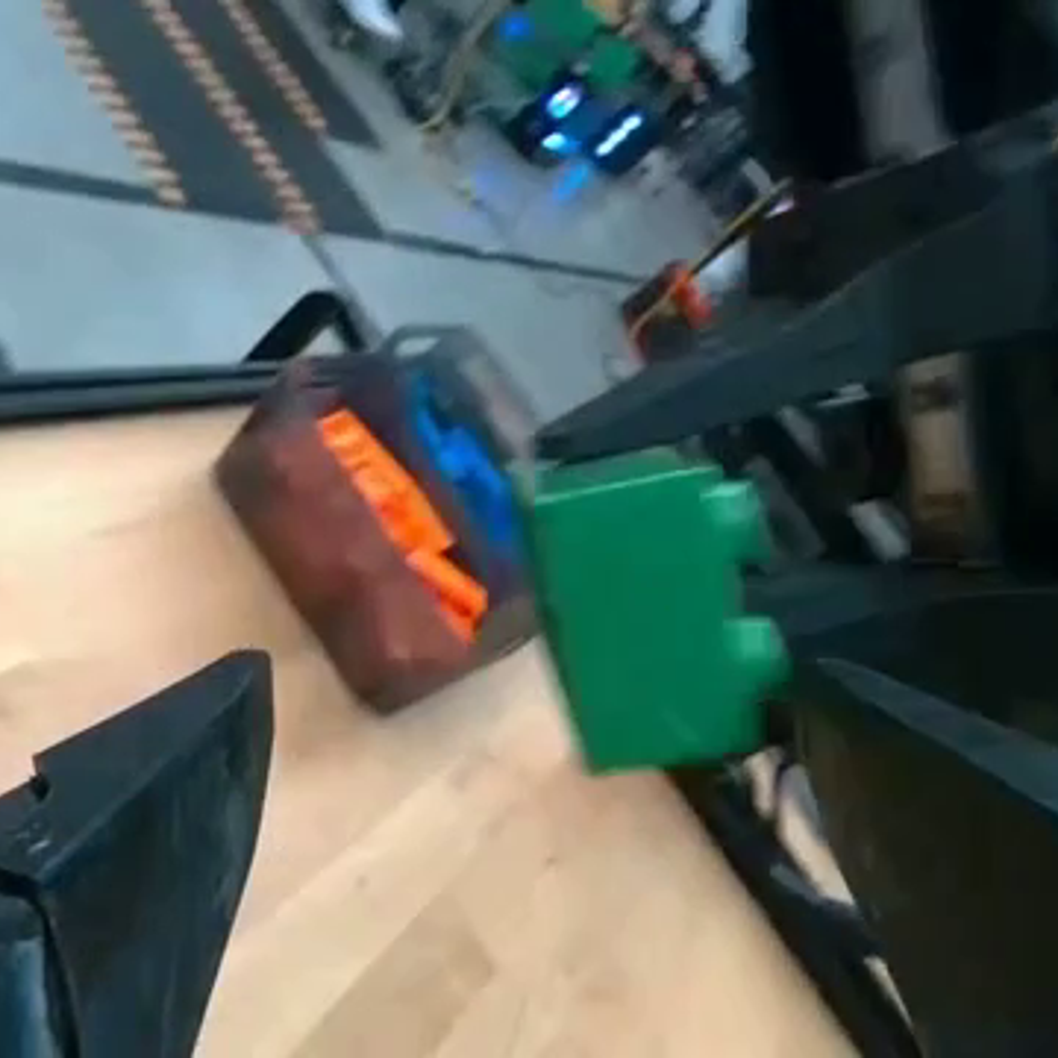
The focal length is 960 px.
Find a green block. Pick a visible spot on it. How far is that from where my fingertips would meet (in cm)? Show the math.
Where the fingertips would meet: pixel (536, 706), depth ≈ 11.0 cm
Green block: pixel (648, 530), depth ≈ 10.7 cm
Forward = object depth - fingertip depth = 10.7 - 11.0 = -0.3 cm
Right of the fingertips ≈ 1.2 cm
Down from the fingertips ≈ -2.0 cm
Distance = √(forward² + right² + down²) = √((-0.3)² + 1.2² + (-2.0)²) = 2.4 cm
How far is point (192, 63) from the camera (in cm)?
280.3
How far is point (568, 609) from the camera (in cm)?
10.8
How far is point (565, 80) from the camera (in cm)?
485.0
